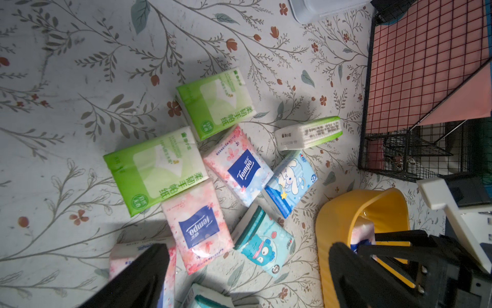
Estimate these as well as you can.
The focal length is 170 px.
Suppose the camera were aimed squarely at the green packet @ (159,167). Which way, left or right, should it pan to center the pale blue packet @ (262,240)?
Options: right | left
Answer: right
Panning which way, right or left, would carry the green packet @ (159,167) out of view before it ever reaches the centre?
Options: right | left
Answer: right
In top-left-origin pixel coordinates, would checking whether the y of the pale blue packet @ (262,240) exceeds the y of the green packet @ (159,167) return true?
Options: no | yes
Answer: yes
